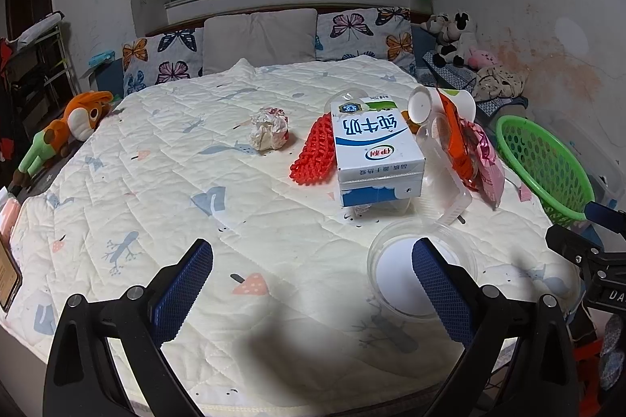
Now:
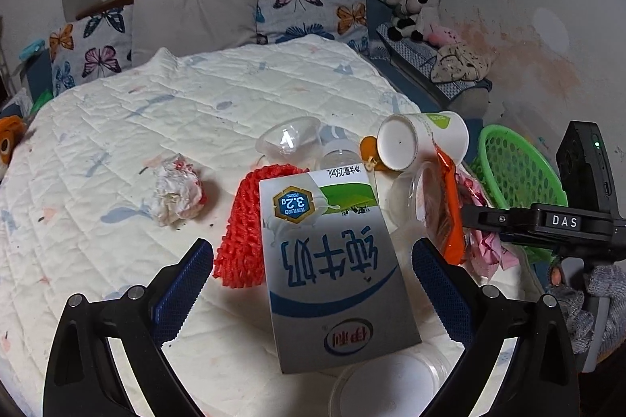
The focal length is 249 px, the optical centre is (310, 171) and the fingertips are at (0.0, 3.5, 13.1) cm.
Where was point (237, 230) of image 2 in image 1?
[311, 144]
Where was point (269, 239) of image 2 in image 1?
[336, 120]
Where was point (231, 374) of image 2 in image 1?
[290, 239]
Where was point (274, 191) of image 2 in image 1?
[339, 104]
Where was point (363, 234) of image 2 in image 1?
[388, 117]
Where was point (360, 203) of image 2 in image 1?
[387, 107]
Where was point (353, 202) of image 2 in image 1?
[383, 106]
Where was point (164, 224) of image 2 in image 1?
[257, 147]
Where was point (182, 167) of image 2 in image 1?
[275, 112]
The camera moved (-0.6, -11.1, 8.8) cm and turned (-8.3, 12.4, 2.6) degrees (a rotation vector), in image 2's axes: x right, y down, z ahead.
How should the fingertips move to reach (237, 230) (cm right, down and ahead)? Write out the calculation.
In image 1: (311, 144)
Lens distortion: small
Without the rotation = (311, 144) rotated by (8.3, -12.4, -2.6) degrees = (253, 107)
Shift in y = 107 - 230 = -123 px
Pixels from centre = 107 - 171 = -64 px
Depth = (focal length * move down - pixels from centre * move ahead) / shift = (249 * (-11.1) - (-64) * 8.8) / (-123) = (-2763.9 - (-563.2)) / (-123) = -2200.7 / (-123) = 17.9 cm
Right of the camera: about -5.5 cm
Down from the camera: about 4.5 cm
From the fingertips = (right, down, depth) - fingertips = (-5.5, 4.5, 17.9) - (0.0, 3.5, 13.1) = (-5.5, 1.0, 4.8) cm
Between the fingers? no
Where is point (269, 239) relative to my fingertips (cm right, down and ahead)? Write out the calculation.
In image 1: (336, 120)
Lens distortion: small
Without the rotation = (336, 120) rotated by (8.3, -12.4, -2.6) degrees = (278, 81)
Shift in y = 81 - 239 = -158 px
Pixels from centre = 81 - 171 = -90 px
Depth = (focal length * move down - pixels from centre * move ahead) / shift = (249 * (-11.1) - (-90) * 8.8) / (-158) = (-2763.9 - (-792)) / (-158) = -1971.9 / (-158) = 12.5 cm
Right of the camera: about -2.1 cm
Down from the camera: about 3.6 cm
From the fingertips = (right, down, depth) - fingertips = (-2.1, 3.6, 12.5) - (0.0, 3.5, 13.1) = (-2.1, 0.1, -0.6) cm
Between the fingers? maybe
